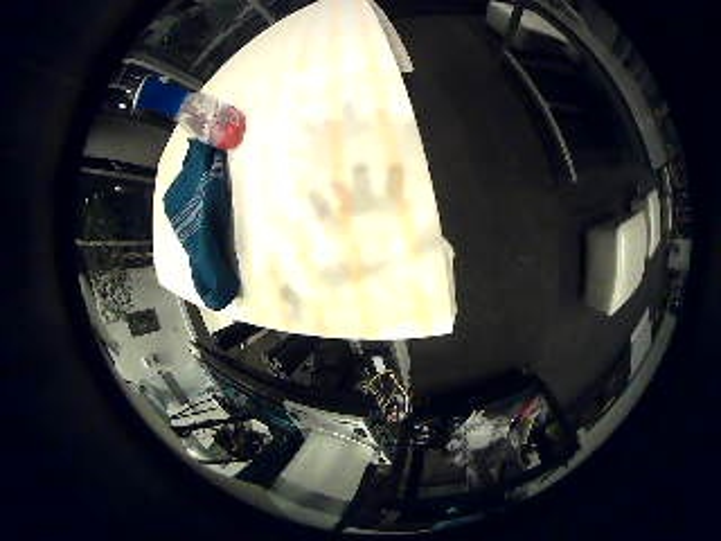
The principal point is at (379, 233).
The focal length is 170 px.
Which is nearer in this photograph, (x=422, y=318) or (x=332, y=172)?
(x=422, y=318)

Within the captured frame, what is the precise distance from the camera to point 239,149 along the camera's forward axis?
0.236m

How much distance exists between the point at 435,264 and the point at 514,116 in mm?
1152

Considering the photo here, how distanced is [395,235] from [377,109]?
0.158 m

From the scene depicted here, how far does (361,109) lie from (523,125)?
43.61 inches

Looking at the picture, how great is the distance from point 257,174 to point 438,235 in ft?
0.904

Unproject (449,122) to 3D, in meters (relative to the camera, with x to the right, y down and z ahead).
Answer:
(0.346, -0.544, 0.797)

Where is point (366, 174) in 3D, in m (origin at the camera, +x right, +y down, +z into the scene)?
(-0.022, -0.055, 0.187)

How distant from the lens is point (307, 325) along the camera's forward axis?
194 millimetres

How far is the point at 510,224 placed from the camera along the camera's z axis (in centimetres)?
72.8

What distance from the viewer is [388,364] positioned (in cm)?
45.8

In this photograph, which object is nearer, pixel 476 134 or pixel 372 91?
pixel 372 91

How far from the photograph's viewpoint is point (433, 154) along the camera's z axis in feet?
2.641

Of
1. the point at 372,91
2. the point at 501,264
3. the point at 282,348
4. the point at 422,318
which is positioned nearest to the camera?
the point at 422,318

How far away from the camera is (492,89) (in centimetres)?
76.1

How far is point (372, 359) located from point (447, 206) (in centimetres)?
70.7

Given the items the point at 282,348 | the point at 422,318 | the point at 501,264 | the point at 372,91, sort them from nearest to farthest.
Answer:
the point at 422,318
the point at 372,91
the point at 282,348
the point at 501,264

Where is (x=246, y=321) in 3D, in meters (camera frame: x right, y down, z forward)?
(-0.252, 0.177, 0.221)

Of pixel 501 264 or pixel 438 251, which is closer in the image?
pixel 438 251

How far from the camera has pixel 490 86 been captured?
76.3cm

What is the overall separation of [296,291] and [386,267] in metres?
0.129

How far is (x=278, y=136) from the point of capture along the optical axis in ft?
0.711

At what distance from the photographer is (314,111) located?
0.206m
